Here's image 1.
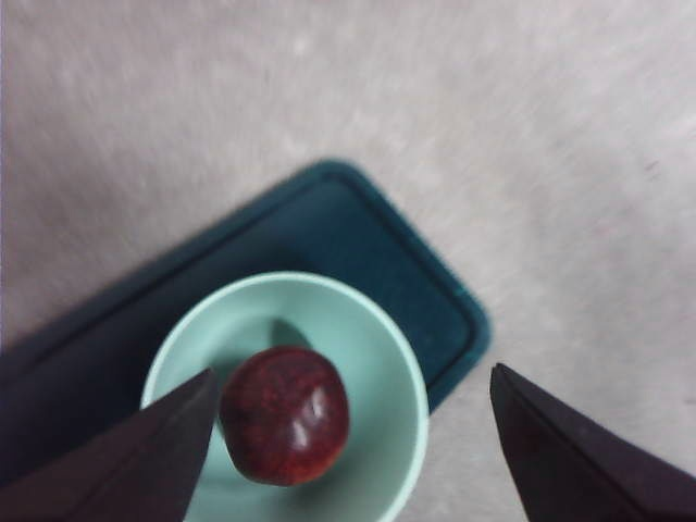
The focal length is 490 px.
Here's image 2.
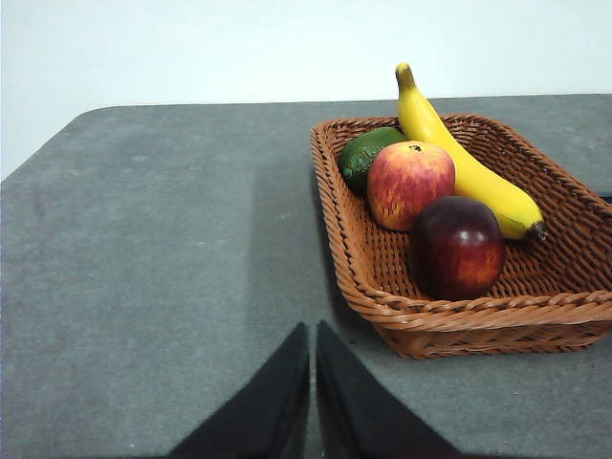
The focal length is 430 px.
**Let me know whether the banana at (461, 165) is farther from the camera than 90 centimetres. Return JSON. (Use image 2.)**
{"estimate": false}

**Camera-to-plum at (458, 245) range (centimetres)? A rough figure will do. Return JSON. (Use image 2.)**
{"estimate_cm": 27}

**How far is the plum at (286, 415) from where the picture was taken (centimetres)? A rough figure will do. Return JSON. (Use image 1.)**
{"estimate_cm": 20}

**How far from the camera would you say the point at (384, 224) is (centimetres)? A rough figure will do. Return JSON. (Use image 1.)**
{"estimate_cm": 32}

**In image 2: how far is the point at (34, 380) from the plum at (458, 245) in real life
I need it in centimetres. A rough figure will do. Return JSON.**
{"estimate_cm": 26}

